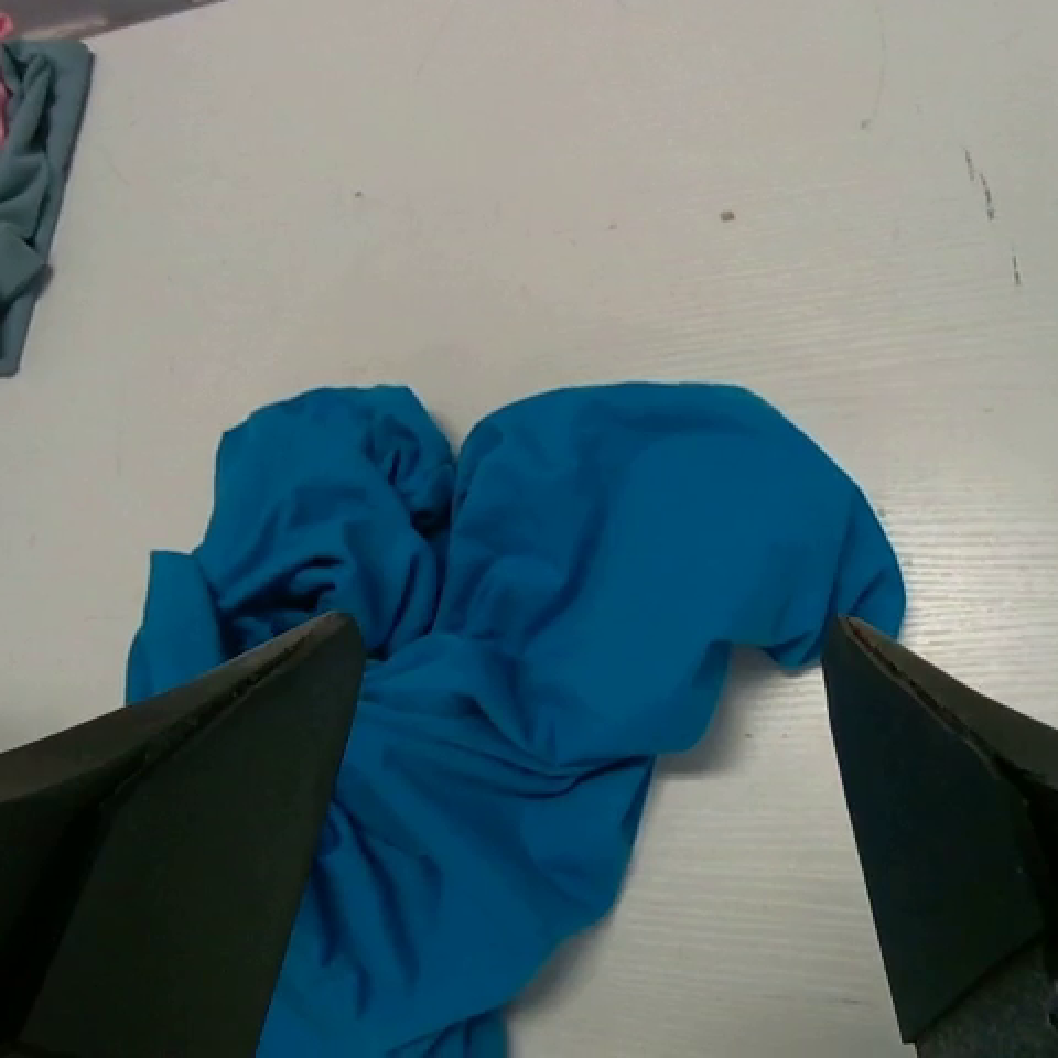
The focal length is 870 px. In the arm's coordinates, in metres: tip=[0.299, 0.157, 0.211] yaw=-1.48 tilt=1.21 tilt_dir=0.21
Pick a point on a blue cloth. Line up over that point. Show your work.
Blue cloth: at (549, 594)
Going straight down, the gripper lands at: (767, 732)
Gap right in the picture ~ -0.080 m
Gap up in the picture ~ 0.054 m
Picture right, in the arm's axes = (cos(yaw), sin(yaw)) = (cos(-1.48), sin(-1.48)) = (0.091, -0.996)
Picture up, in the arm's axes = (-sin(yaw), cos(yaw)) = (0.996, 0.091)
Move = gap right * picture right + gap up * picture up = -0.080 * (0.091, -0.996) + 0.054 * (0.996, 0.091) = (0.047, 0.085) m
New position = tip + move = (0.299, 0.157) + (0.047, 0.085) = (0.346, 0.242) m
Length of the move = sqrt(0.047**2 + 0.085**2) = 0.097 m
Lined up before moving (within 0.02 m)? 0.097 >= 0.02, so no
